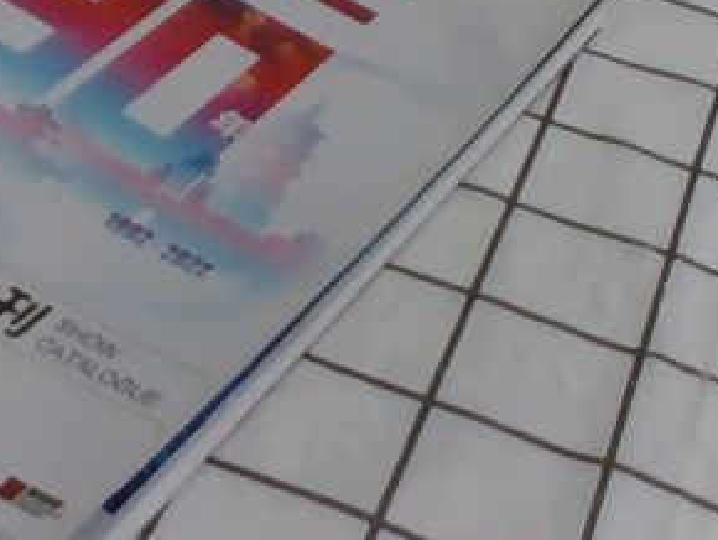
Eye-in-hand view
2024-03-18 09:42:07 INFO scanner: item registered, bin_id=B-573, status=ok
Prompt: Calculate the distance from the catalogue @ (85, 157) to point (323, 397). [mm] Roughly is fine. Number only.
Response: 98

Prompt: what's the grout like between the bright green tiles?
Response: dark, but the tiles are whitish grey

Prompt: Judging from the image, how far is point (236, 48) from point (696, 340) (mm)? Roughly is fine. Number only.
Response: 162

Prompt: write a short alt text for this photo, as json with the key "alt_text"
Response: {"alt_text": "a show catalogue with a red and blue cover lying on a pale tiled surface with dark grout lines"}

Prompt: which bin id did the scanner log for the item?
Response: the scanner logged bin id B-573.

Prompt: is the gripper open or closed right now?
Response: can't tell, no gripper in view

